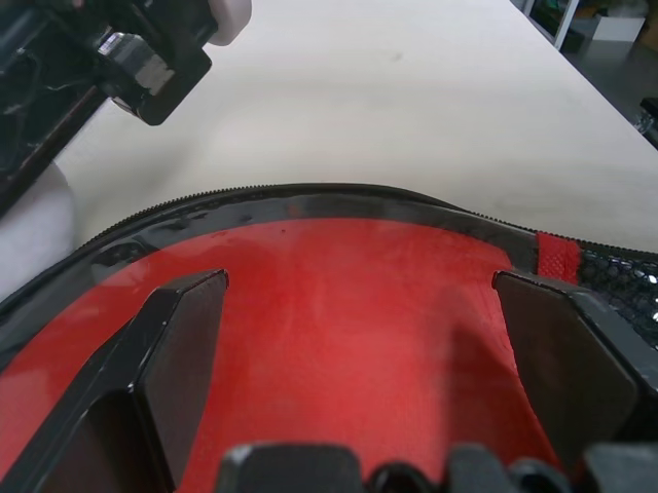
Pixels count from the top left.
Tell me: point 430,338 or point 365,119, which is nearer the camera?
point 430,338
Tell me: point 85,277 or point 138,33, which is nearer the camera?
point 138,33
Tell me: point 335,413 or point 336,308, which is nearer the camera?
point 335,413
Point 149,85 is how far from the camera?
about 10 cm
